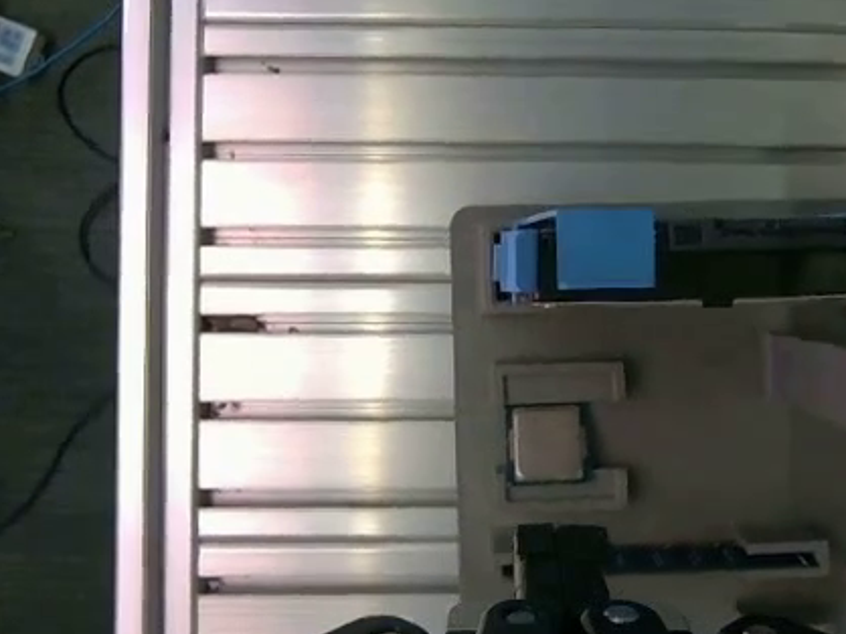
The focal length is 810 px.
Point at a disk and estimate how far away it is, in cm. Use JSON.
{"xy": [715, 246], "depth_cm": 21.9}
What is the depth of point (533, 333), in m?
0.363
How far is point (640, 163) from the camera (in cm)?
37.6
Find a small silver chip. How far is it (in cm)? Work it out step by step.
Position in the image: (547, 446)
Opposite edges: (547, 406), (547, 483)
Size in pixels = 483 - 406 = 77 px
True size ≈ 3.3 cm
Distance = focal length · true size / size in pixels = 810 · 3.3 / 77 = 34.7 cm
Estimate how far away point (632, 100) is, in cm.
37.7
